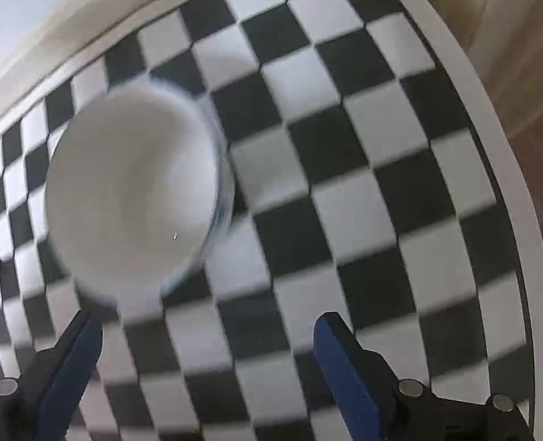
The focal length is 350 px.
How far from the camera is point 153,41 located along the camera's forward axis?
264mm

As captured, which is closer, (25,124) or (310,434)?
(310,434)

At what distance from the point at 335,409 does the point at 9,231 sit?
35.3 cm

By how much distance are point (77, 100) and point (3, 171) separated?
134mm

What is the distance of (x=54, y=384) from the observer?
0.066 meters

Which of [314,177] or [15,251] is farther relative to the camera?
[15,251]

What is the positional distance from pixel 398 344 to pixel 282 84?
0.191m

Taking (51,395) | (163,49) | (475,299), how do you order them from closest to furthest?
(51,395), (475,299), (163,49)

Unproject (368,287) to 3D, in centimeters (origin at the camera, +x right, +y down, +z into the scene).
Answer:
(6.2, 4.1, 21.3)

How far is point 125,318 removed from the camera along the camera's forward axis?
252mm

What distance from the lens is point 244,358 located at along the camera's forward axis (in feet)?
0.747

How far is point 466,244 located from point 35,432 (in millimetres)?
231

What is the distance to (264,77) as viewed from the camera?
239 millimetres

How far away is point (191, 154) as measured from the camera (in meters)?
0.234

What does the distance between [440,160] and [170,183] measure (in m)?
0.184

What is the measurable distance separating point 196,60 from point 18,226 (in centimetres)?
24.4

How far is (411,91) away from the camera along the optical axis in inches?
8.40

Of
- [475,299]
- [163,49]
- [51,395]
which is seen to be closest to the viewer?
[51,395]

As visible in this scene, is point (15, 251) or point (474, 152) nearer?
point (474, 152)

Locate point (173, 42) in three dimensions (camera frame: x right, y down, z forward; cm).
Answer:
(-7.7, -15.1, 25.9)

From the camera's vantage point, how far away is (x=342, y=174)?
221mm

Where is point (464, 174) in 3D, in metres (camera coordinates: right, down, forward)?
(0.127, -0.029, 0.202)

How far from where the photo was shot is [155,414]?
0.788 feet
